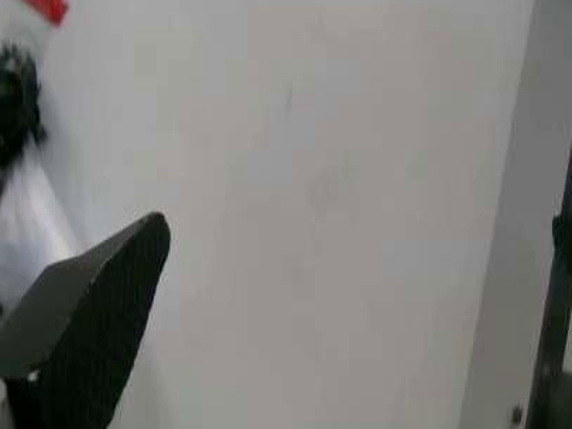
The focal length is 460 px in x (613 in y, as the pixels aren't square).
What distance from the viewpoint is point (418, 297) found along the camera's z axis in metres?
0.48

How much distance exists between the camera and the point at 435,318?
0.48 metres

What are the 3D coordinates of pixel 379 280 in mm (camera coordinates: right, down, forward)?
(98, 51, 474)

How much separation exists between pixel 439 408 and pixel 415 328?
0.07 meters

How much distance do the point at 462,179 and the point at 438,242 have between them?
0.194ft

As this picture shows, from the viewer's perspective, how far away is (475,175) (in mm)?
492

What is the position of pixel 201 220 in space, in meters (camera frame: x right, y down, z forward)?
(-0.083, 0.005, 0.462)

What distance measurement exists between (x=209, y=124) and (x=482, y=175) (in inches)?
11.70

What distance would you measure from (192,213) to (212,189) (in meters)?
0.03

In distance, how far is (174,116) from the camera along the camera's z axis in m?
0.47

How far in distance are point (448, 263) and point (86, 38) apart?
0.41 m

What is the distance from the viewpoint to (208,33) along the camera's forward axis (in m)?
0.48

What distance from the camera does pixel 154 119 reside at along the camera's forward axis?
46.6cm

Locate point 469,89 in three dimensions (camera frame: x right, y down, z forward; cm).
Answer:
(20.5, -10.5, 49.9)

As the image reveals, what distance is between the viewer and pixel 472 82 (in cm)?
50.0

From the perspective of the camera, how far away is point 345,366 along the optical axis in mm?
463

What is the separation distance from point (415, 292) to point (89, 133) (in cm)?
35.2

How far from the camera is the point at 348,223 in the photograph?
1.560 ft
